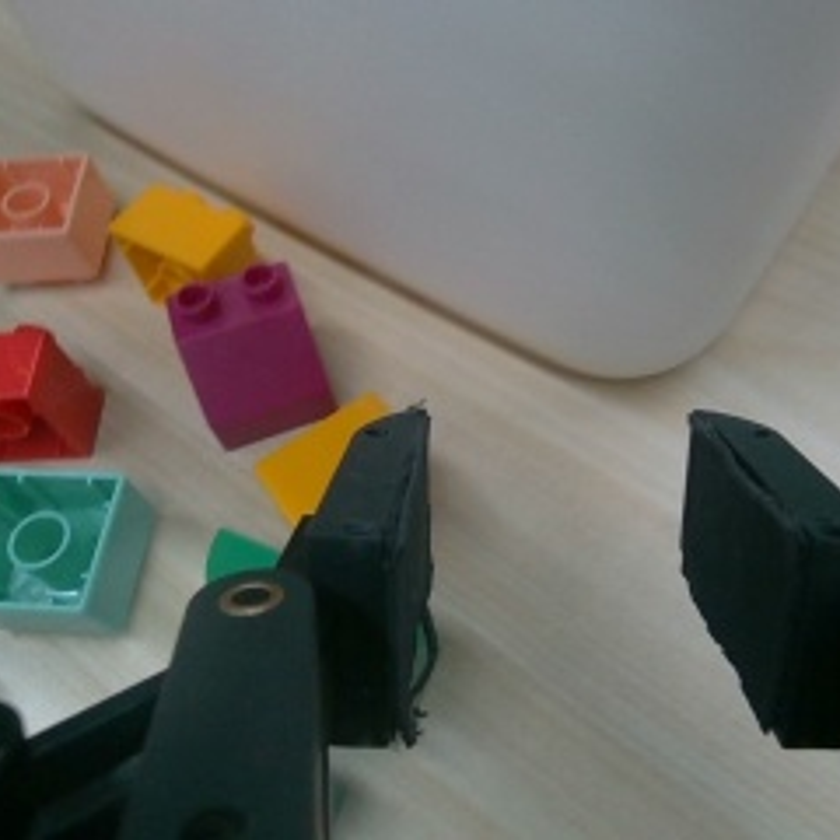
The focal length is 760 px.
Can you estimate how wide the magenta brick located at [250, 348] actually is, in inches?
1.2 inches.

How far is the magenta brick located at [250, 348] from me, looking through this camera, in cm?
18.5 centimetres.

